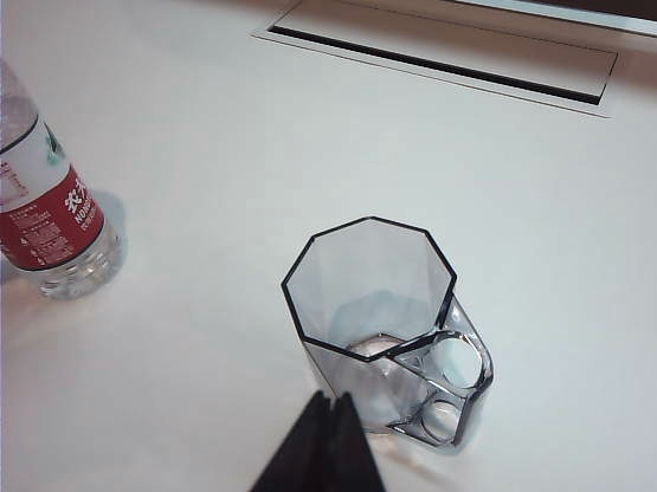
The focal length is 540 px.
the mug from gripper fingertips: 9.4in
